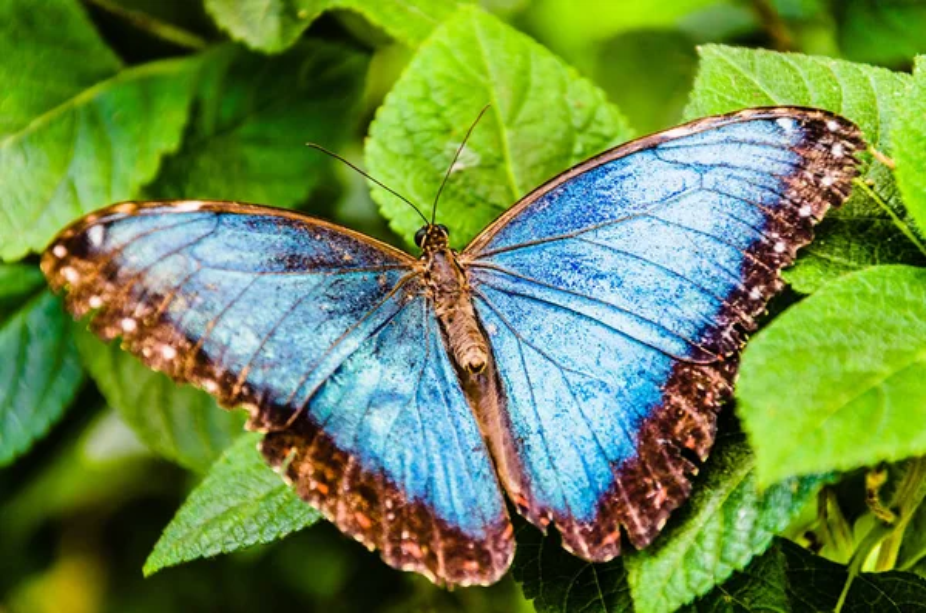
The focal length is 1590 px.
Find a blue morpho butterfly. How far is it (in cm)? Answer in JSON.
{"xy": [480, 335], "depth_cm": 24.3}
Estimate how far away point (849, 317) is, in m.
0.206
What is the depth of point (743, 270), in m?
0.227
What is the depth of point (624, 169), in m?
0.238
